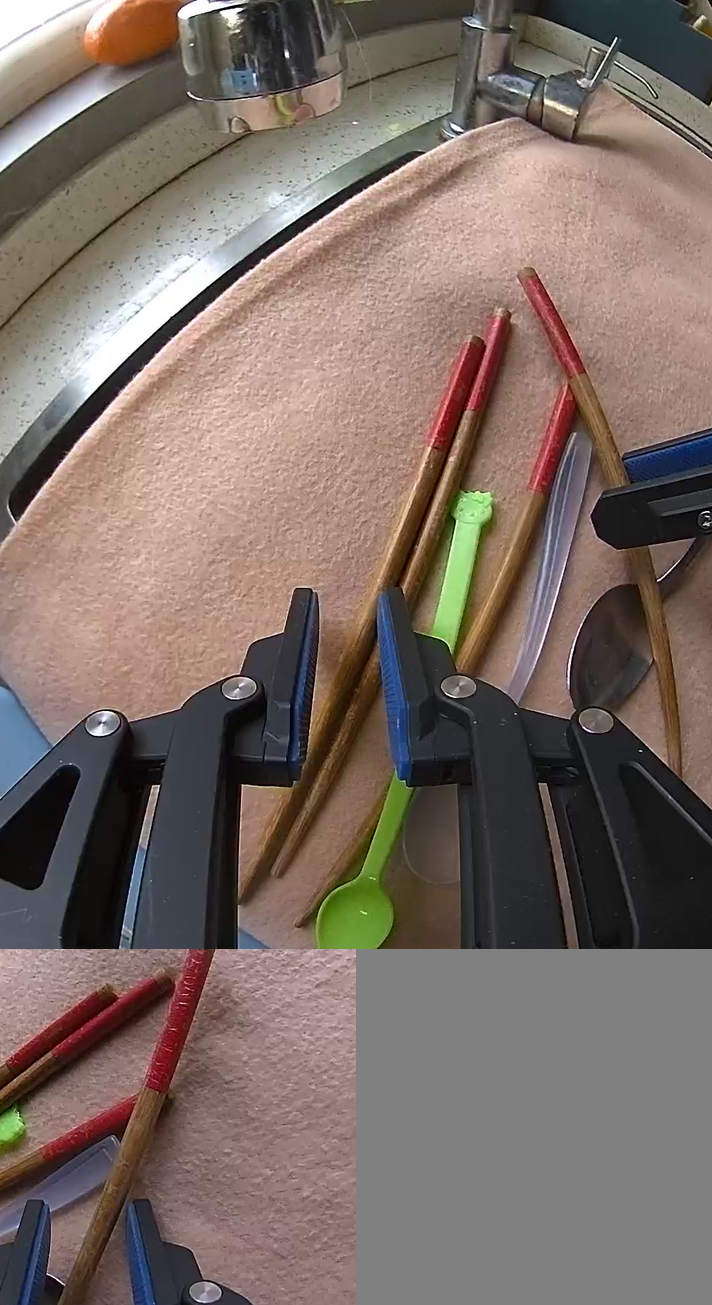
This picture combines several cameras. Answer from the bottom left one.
Along the camera's viewing axis, the surface at (212, 1037) is 122 millimetres out.
The depth of the surface at (242, 1041) is 118 millimetres.
Measured in 3D, the distance from the single long chopstick at (145, 1122) to the surface at (97, 1035) is 36 millimetres.
Depth comparison of the surface at (97, 1035) and the surface at (187, 965): the farther is the surface at (97, 1035).
The camera is separated from the surface at (88, 1302) by 129 millimetres.
